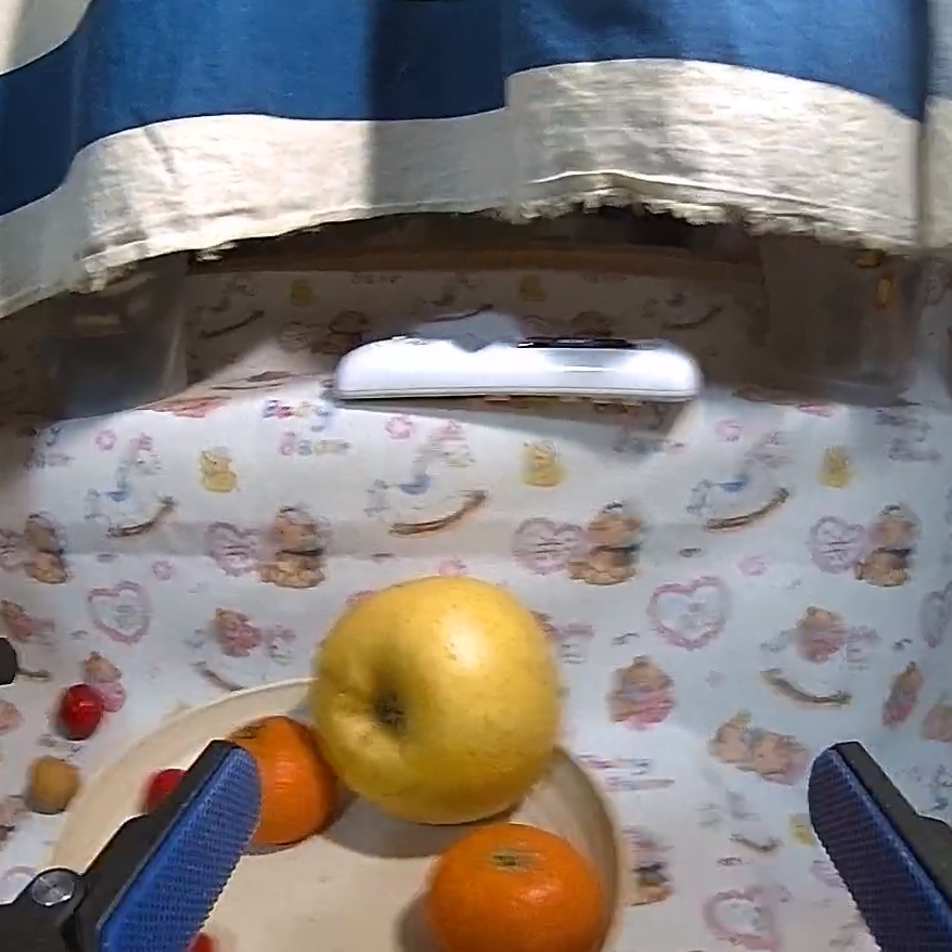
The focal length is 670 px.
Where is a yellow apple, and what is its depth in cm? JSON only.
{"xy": [436, 681], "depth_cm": 19.1}
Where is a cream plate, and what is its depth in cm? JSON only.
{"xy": [327, 911], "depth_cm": 18.7}
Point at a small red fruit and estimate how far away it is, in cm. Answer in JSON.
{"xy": [80, 705], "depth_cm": 25.6}
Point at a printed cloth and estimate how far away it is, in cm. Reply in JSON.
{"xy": [689, 59], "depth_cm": 15.5}
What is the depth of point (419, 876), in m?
0.205
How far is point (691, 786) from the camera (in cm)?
25.9
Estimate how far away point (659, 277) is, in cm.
36.7
